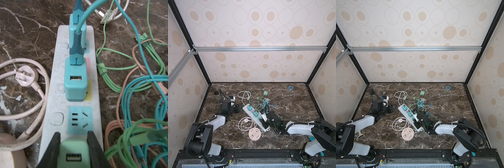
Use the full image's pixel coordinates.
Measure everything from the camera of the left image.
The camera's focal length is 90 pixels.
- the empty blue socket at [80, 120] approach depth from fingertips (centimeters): 3
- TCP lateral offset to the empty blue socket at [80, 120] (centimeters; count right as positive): 1
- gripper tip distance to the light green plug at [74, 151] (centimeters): 2
